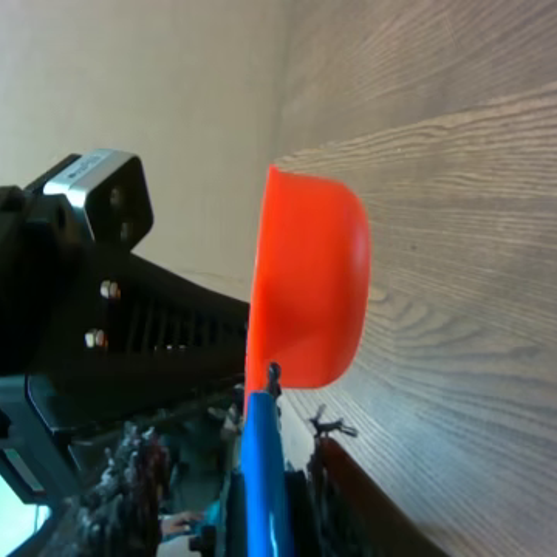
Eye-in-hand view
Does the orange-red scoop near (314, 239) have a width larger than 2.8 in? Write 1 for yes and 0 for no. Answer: 0
